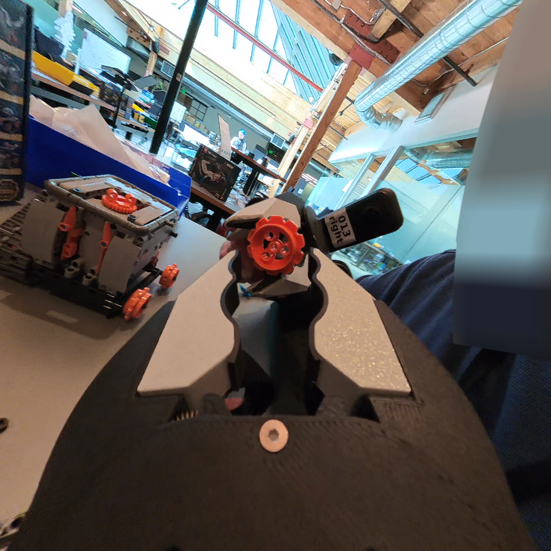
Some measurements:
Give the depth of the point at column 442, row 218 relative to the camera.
Depth: 332 cm.
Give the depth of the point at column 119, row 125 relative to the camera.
Depth: 254 cm.
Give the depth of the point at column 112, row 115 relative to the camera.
Depth: 241 cm.
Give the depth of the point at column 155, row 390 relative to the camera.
Depth: 6 cm.
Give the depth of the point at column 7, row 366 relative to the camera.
Depth: 17 cm.
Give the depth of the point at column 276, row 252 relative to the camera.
Depth: 15 cm.
